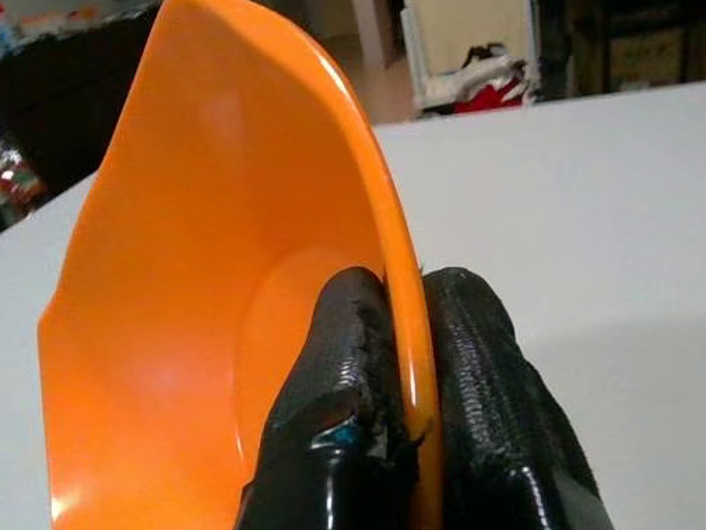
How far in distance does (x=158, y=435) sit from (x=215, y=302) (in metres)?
0.050

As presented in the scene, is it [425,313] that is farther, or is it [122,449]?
[122,449]

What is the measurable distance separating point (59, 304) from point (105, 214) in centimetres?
4.0

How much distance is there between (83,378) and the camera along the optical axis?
0.198 m

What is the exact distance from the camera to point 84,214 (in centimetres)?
18.2

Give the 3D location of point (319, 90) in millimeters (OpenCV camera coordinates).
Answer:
(-5, -28, 90)

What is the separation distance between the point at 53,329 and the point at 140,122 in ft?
0.286

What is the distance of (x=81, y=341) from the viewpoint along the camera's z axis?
0.646 ft

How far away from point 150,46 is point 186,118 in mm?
20

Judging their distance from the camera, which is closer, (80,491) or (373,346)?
(373,346)

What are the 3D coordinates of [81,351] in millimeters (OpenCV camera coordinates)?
(-94, 30, 197)

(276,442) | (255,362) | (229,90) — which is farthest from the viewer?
(255,362)

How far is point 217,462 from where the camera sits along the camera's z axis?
18.7 cm

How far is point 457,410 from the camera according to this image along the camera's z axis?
0.063m

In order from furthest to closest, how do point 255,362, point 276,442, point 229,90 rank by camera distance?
point 255,362, point 229,90, point 276,442

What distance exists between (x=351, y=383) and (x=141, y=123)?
4.71 inches

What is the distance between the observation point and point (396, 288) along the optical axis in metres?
0.072

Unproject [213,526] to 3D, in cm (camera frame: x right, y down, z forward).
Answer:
(-4.4, 8.2, 18.0)

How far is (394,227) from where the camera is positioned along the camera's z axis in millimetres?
76

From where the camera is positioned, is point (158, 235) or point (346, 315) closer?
point (346, 315)

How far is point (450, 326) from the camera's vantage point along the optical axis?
7.2 cm

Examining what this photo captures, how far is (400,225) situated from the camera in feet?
0.250
